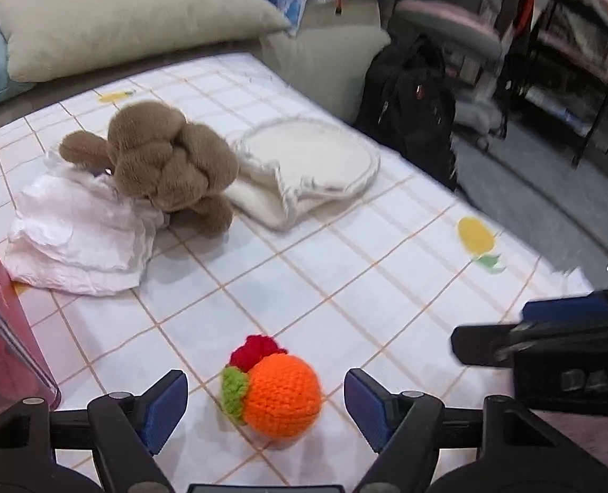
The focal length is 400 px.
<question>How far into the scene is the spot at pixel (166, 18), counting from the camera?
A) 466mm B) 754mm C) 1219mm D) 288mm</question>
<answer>A)</answer>
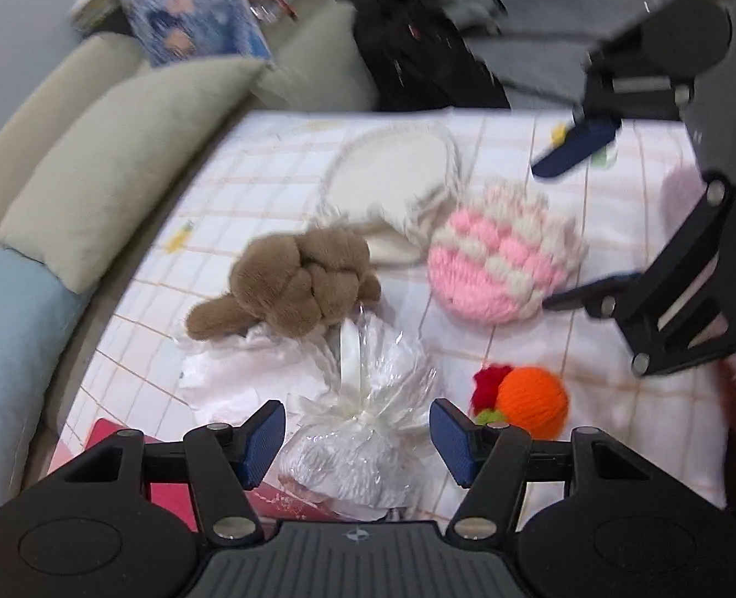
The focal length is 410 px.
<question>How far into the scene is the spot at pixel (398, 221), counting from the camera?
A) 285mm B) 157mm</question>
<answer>A)</answer>
